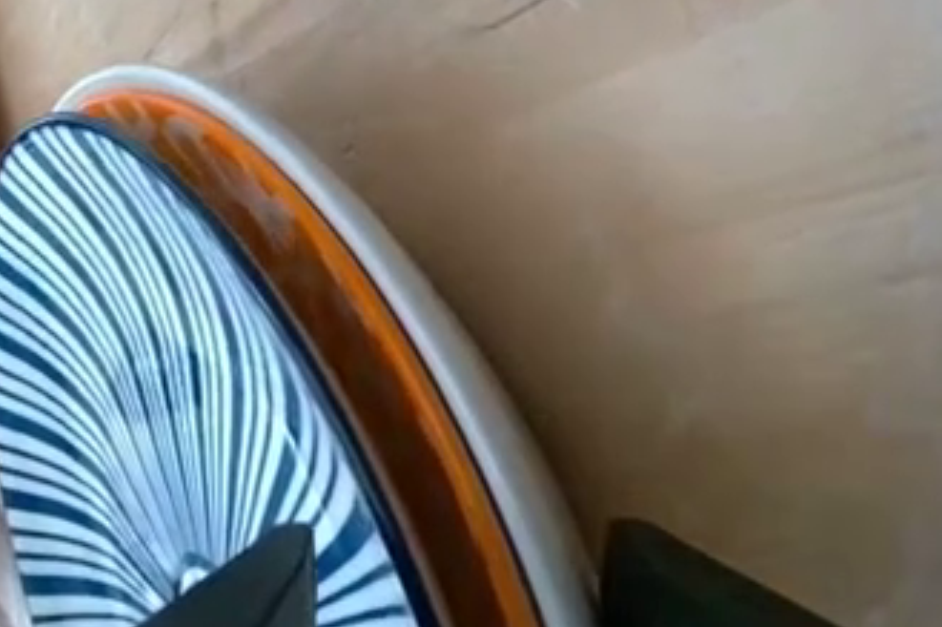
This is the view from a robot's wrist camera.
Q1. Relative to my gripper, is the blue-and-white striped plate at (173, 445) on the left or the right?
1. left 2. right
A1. 1. left

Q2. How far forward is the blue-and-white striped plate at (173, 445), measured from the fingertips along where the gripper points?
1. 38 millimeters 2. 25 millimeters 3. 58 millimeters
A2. 3. 58 millimeters

